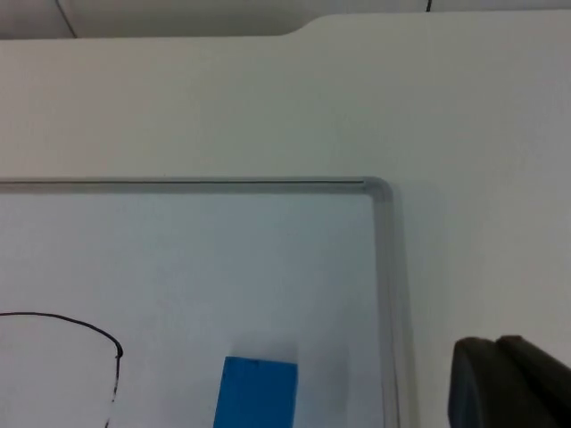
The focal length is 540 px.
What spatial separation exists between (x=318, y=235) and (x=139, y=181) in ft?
0.57

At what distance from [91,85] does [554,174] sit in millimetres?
454

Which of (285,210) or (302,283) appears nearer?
(302,283)

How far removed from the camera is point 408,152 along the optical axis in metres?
0.50

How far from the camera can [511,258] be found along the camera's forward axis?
17.49 inches

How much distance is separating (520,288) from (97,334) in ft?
1.10

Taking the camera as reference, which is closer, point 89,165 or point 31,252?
point 31,252

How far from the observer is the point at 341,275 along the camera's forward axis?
444mm

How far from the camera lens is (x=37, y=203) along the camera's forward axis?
49.6cm

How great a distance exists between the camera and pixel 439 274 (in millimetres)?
441

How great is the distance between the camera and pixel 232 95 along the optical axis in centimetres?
54.7

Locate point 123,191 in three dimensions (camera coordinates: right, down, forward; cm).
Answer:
(-14.6, -3.5, 49.6)

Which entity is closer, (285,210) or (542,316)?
(542,316)

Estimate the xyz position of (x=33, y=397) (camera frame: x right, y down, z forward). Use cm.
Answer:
(-19.0, 12.7, 41.5)

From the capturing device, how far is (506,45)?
0.55 m

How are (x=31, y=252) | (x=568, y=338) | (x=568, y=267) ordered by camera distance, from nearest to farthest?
(x=568, y=338)
(x=568, y=267)
(x=31, y=252)

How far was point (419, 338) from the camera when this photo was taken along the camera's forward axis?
418 millimetres

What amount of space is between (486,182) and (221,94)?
0.875 ft

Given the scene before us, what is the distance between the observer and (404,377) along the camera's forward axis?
1.325 feet

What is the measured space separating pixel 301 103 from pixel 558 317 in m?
0.29

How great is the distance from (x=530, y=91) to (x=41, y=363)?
49.5cm

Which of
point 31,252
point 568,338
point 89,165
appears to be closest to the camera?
point 568,338

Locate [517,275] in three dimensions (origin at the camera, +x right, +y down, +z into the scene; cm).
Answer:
(18.5, 3.7, 43.7)
